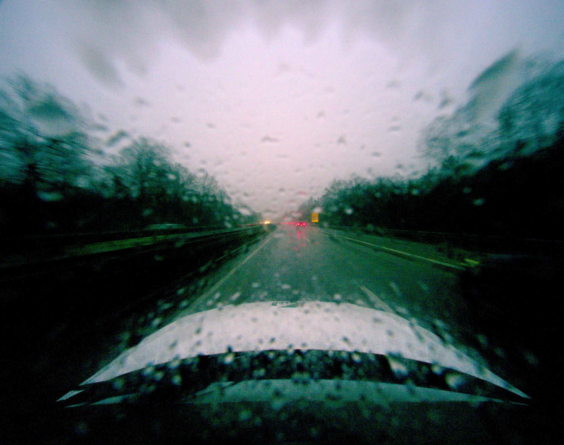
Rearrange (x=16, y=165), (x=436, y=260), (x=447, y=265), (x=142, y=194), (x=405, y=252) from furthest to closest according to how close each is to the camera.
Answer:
(x=142, y=194) > (x=16, y=165) > (x=405, y=252) > (x=436, y=260) > (x=447, y=265)

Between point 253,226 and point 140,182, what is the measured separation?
115 ft

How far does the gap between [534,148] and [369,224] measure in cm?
1448

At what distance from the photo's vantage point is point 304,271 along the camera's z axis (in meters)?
6.56

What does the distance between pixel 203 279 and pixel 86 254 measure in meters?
2.58

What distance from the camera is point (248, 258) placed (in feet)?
29.6

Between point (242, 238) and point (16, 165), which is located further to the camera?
point (16, 165)

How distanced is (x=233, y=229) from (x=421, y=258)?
11.8 metres

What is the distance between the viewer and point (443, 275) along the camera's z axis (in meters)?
5.80

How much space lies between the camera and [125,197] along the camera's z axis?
4229cm

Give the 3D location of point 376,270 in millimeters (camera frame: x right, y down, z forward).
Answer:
(2781, 1496, 6477)

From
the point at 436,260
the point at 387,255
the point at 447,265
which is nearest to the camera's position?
the point at 447,265

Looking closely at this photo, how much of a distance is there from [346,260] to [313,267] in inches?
75.3

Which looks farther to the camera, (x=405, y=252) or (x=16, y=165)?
(x=16, y=165)

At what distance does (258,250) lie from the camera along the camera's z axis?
11457 millimetres

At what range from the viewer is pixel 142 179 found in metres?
45.4

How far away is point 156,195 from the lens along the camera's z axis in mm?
45875

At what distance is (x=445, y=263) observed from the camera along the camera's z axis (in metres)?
7.50

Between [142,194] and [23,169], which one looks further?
[142,194]

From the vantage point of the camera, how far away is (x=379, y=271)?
6330mm

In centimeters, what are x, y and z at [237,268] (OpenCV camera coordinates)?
(-165, 159, 713)

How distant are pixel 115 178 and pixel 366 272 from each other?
166 ft

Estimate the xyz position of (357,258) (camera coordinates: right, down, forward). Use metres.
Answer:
(2.98, 1.55, 8.78)
